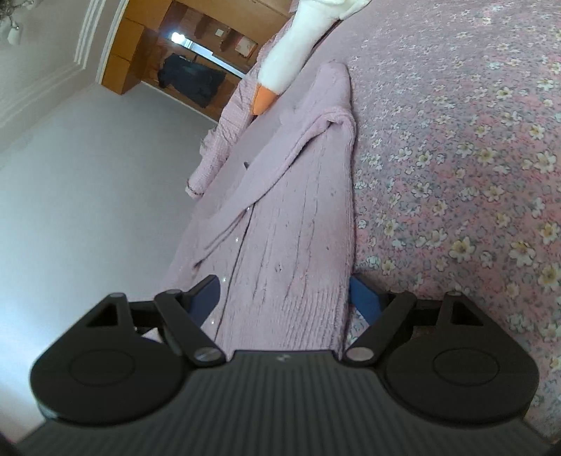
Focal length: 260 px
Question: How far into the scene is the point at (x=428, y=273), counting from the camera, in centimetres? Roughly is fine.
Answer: 11 cm.

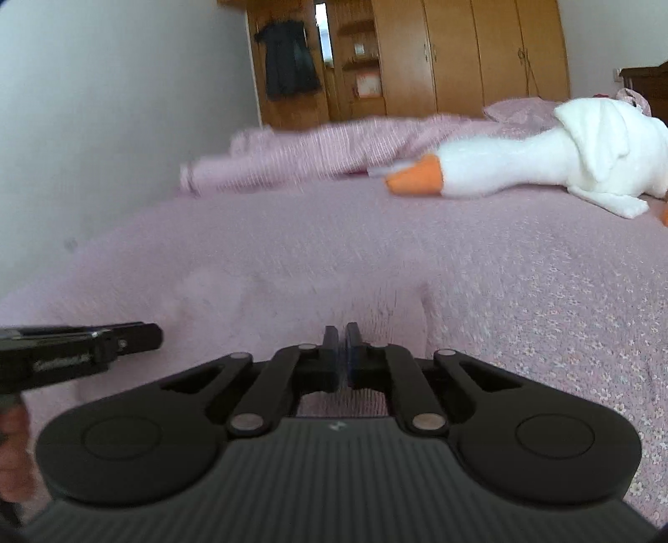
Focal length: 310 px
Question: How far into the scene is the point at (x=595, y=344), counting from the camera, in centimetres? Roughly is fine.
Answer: 20 cm.

